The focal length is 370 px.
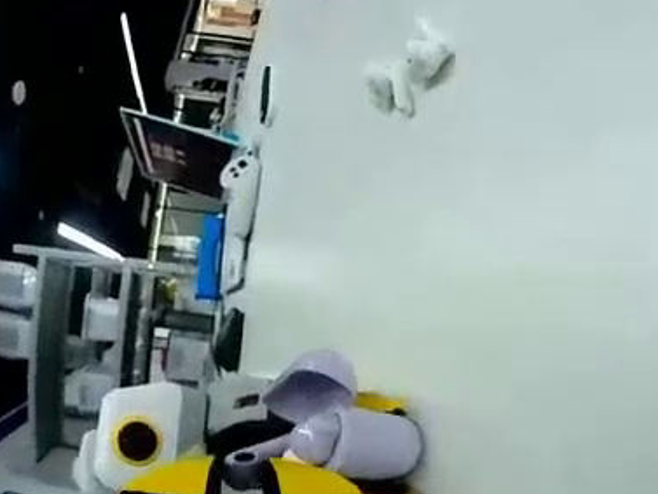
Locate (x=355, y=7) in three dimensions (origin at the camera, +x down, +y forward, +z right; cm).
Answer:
(-17.2, 22.7, 2.9)

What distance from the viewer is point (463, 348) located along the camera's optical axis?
106 mm

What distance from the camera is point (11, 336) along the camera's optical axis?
1.562 meters

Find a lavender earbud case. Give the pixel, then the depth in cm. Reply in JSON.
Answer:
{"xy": [369, 442], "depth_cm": 9.9}

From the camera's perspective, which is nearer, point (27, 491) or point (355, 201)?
point (355, 201)

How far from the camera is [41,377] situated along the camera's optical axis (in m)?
1.616

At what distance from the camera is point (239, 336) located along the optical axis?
1.705 feet

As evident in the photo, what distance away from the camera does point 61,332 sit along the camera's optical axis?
1950 millimetres

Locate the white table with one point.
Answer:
(575, 280)

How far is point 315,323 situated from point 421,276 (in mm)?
119

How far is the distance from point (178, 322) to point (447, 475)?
1247mm

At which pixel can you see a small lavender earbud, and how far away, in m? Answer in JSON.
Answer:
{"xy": [241, 458], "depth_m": 0.105}

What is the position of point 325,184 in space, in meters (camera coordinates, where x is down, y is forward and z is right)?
(-0.044, 0.255, -0.002)

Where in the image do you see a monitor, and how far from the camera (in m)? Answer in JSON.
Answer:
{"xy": [170, 154], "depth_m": 0.700}

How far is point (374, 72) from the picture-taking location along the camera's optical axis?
0.595ft

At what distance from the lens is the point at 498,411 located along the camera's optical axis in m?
0.086

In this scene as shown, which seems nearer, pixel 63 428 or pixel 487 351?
pixel 487 351

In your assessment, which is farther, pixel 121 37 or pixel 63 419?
pixel 121 37

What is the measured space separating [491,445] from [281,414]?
0.081m

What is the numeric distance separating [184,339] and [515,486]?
217.2cm

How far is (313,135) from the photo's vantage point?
29.9cm
